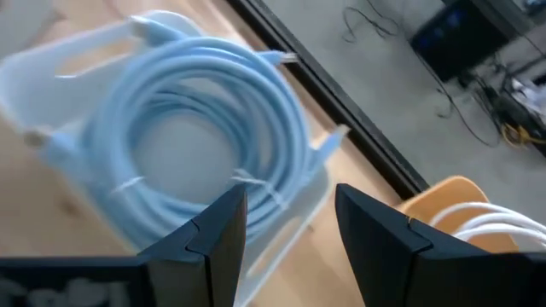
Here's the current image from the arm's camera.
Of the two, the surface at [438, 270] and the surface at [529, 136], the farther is the surface at [529, 136].
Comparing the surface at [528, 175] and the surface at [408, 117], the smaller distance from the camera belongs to the surface at [408, 117].
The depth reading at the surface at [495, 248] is 1ft.
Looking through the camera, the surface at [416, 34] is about 8ft away.
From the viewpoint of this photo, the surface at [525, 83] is 8ft away.
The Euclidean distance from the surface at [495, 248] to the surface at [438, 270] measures 1ft.
